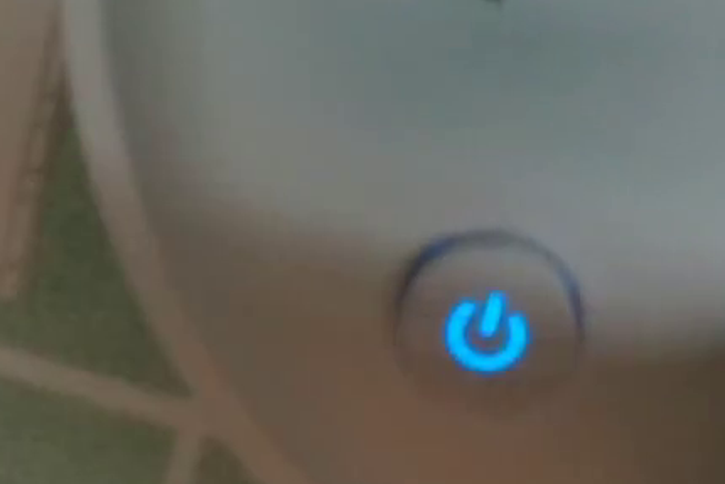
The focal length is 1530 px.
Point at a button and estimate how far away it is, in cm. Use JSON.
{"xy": [489, 306], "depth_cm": 12.7}
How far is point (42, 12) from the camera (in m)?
0.154
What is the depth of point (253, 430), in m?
0.136
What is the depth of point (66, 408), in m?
0.166
